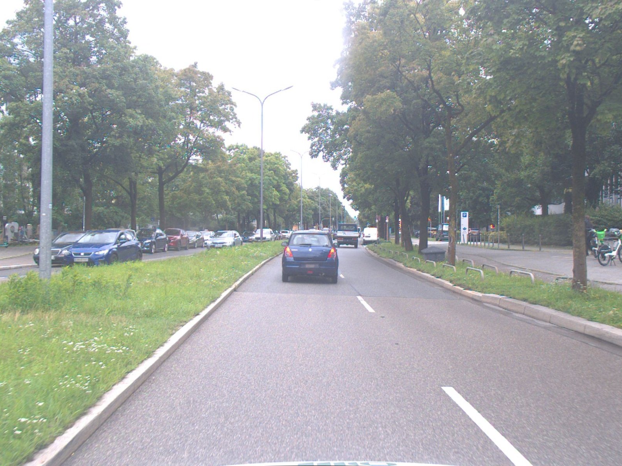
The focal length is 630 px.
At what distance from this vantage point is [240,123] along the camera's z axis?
2225 inches

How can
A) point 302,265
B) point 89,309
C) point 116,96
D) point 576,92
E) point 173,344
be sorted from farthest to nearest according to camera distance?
point 116,96
point 302,265
point 576,92
point 89,309
point 173,344

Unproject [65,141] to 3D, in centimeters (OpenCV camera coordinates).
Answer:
(-1395, -494, 3577)

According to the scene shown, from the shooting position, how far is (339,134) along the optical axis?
135 feet

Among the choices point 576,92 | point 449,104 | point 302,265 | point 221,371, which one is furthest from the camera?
point 449,104

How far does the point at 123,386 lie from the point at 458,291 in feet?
44.3

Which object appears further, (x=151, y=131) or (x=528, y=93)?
(x=151, y=131)

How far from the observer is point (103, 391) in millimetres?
5369

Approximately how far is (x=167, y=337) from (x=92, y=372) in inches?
112

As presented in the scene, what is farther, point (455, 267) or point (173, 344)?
point (455, 267)

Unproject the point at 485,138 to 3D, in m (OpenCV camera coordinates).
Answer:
(7.61, -3.95, 27.32)

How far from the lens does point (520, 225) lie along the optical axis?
5420cm

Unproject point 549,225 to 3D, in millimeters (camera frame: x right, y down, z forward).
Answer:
(17773, -547, 46739)

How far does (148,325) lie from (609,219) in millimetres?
33191

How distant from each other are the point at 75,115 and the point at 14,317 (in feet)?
98.4

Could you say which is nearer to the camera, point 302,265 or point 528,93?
point 528,93

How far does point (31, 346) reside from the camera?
6.71 m

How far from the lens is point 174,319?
31.9 feet

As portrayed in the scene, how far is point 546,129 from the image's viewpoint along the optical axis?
39.8ft

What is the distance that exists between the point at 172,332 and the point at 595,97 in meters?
8.95

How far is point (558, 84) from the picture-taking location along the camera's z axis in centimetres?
1288

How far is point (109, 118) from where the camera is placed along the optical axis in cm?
4041

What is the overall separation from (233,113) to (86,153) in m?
16.9
